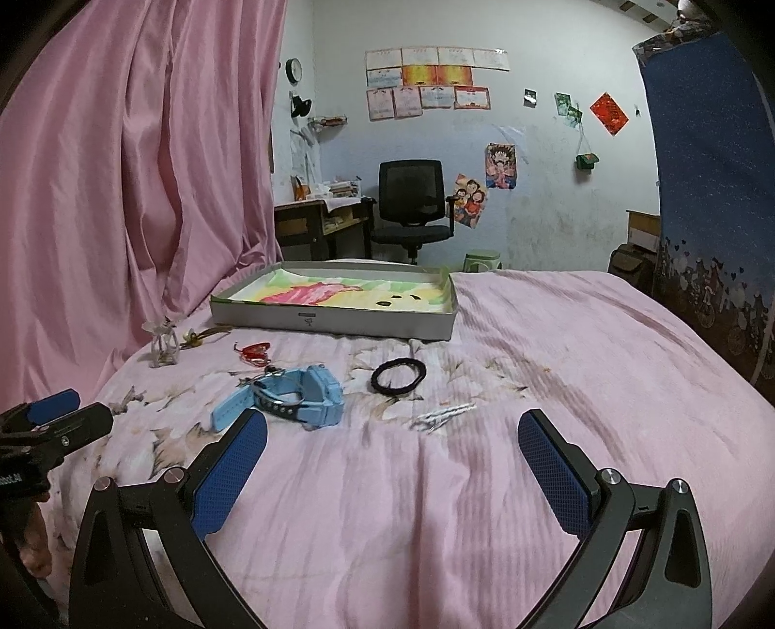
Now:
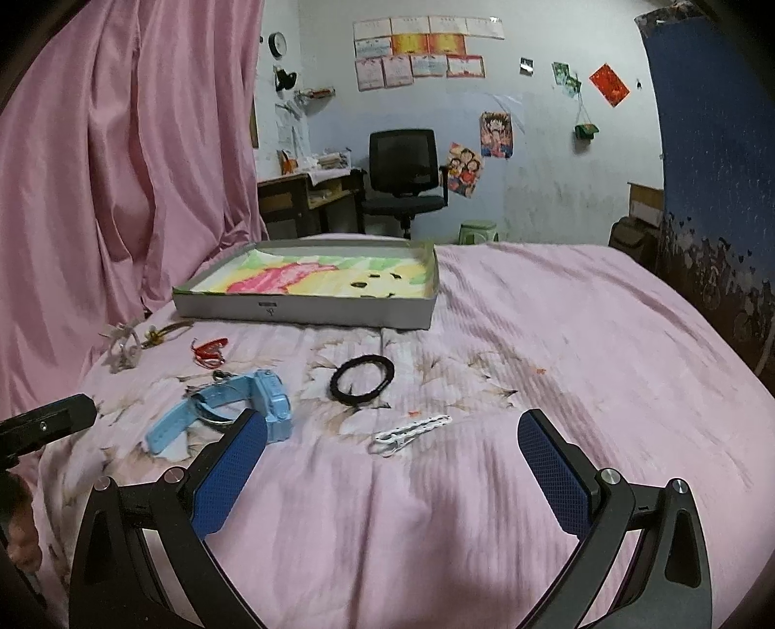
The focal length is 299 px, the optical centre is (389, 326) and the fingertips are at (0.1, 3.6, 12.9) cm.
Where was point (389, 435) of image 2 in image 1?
[428, 416]
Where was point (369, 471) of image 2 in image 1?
[416, 441]
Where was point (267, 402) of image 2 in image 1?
[323, 390]
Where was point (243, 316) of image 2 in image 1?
[281, 325]
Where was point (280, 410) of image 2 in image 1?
[335, 396]
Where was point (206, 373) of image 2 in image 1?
[254, 369]
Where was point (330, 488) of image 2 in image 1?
[384, 456]
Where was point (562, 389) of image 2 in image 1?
[565, 382]
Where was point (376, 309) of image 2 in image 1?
[405, 321]
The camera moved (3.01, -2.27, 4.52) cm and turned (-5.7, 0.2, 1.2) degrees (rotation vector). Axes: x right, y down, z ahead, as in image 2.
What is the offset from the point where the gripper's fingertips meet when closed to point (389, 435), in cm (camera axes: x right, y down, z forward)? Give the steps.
Same point in image 1: (428, 416)
Lens distortion: small
Corrected for the turn = (428, 416) rotated by (5.7, -0.2, -1.2) degrees = (428, 384)
Disparity in y = 384 - 435 = -51 px
Pixels from centre = 384 - 326 = 58 px
Depth = (focal length · move down - pixels from centre · move ahead) / disparity = (299 · (-2.27) - 58 · 4.52) / (-51) = (-678.73 - 262.16) / (-51) = -940.89 / (-51) = 18.4 cm
Right of the camera ≈ 0.0 cm
Down from the camera ≈ 7.1 cm
Offset = (right, down, depth) - fingertips = (0.0, 7.1, 18.4) - (0.1, 3.6, 12.9) = (-0.1, 3.5, 5.5) cm
Is that point where the fingertips would close? no
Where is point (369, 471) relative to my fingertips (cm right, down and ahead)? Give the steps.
Same point in image 1: (416, 441)
Lens distortion: small
Corrected for the turn = (416, 441) rotated by (5.7, -0.2, -1.2) degrees = (416, 407)
Disparity in y = 407 - 471 = -64 px
Pixels from centre = 407 - 326 = 81 px
Depth = (focal length · move down - pixels from centre · move ahead) / disparity = (299 · (-2.27) - 81 · 4.52) / (-64) = (-678.73 - 366.12) / (-64) = -1044.85 / (-64) = 16.3 cm
Right of the camera ≈ -1.2 cm
Down from the camera ≈ 8.7 cm
Offset = (right, down, depth) - fingertips = (-1.2, 8.7, 16.3) - (0.1, 3.6, 12.9) = (-1.3, 5.1, 3.4) cm
Is that point where the fingertips would close? no
